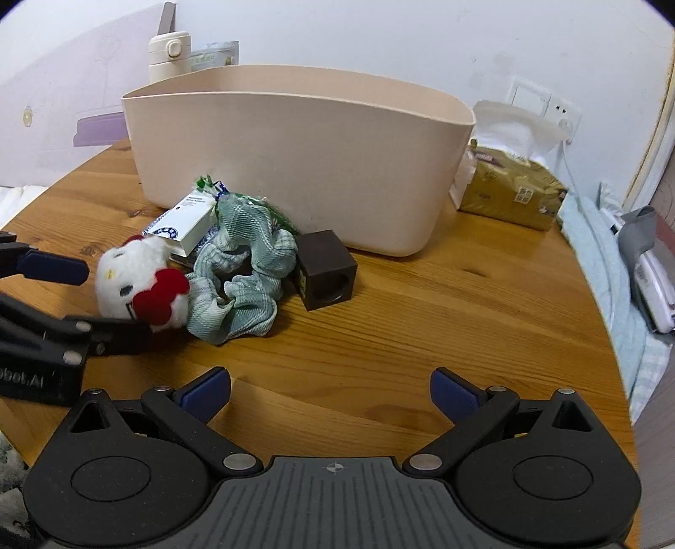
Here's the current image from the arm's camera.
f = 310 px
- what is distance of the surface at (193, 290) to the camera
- 16.7 cm
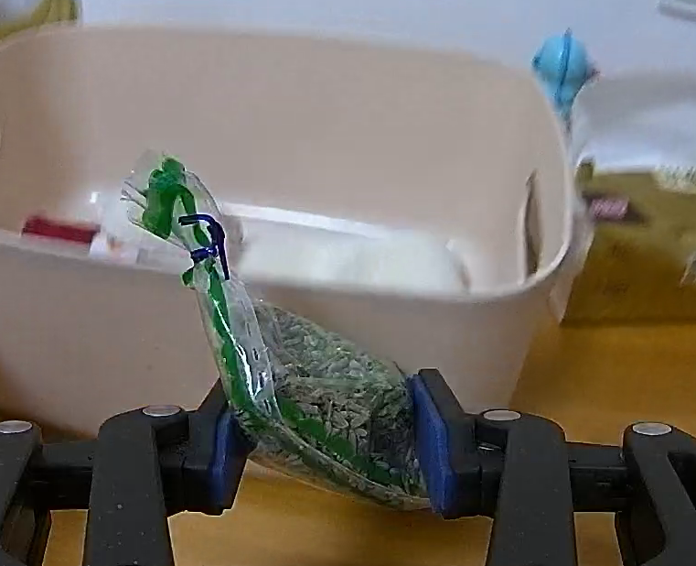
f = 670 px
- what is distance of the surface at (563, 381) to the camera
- 31.5 cm
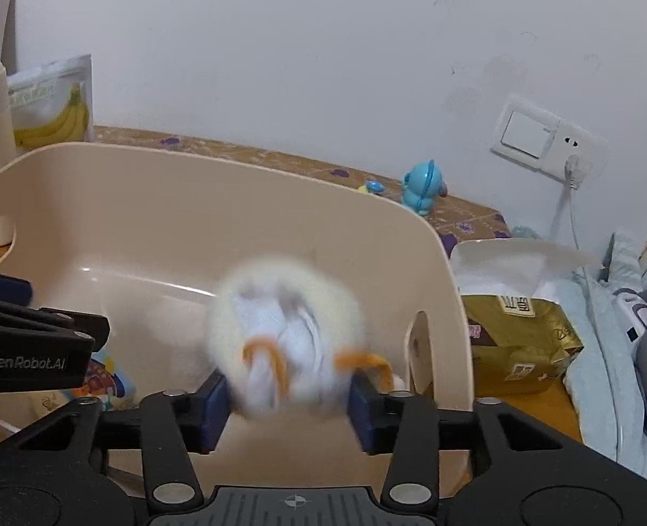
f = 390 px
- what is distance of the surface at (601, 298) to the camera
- 40.5 cm
